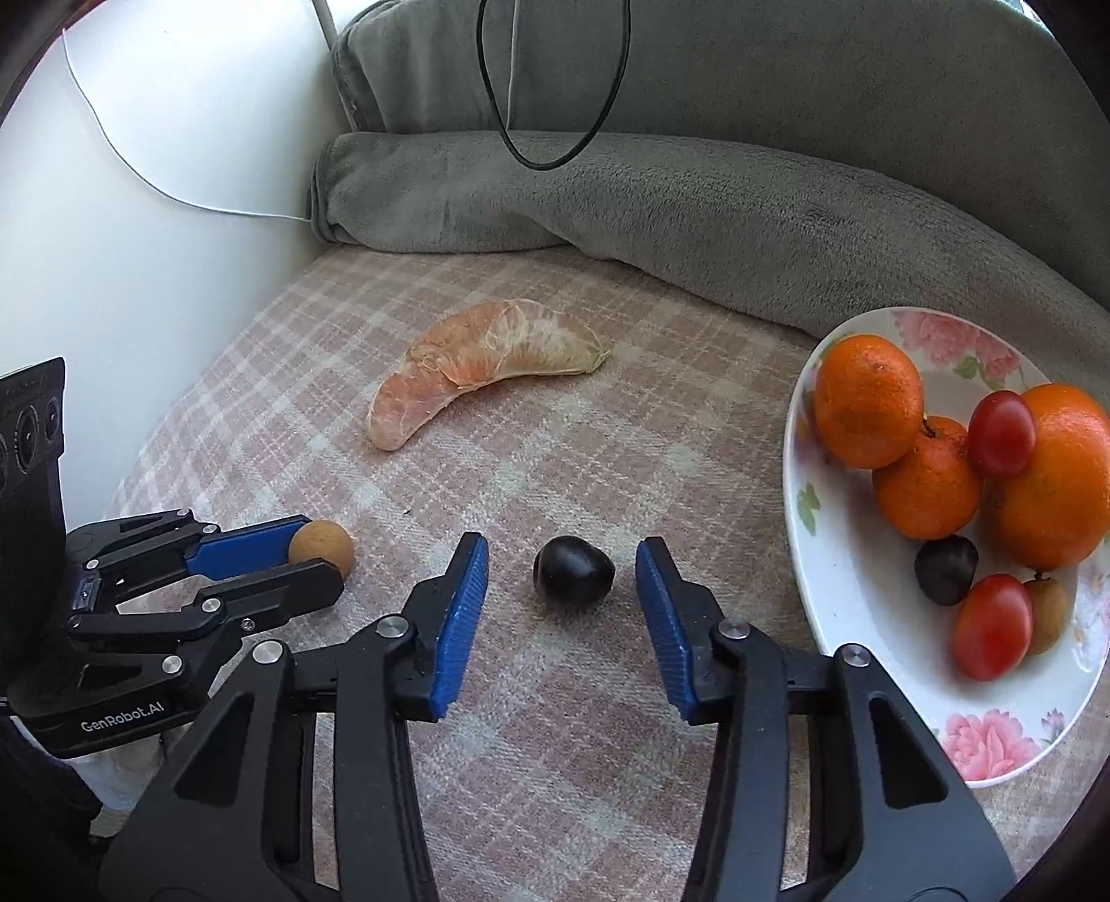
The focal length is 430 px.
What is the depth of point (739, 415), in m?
0.154
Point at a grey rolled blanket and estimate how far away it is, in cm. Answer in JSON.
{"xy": [625, 202], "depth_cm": 17.8}
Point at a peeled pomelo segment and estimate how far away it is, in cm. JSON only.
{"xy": [479, 361], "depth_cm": 17.2}
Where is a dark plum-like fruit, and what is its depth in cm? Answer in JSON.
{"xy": [573, 573], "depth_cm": 11.2}
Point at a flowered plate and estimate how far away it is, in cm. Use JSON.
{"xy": [873, 579], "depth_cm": 9.8}
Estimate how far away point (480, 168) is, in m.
0.226
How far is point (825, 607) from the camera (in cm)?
8.2
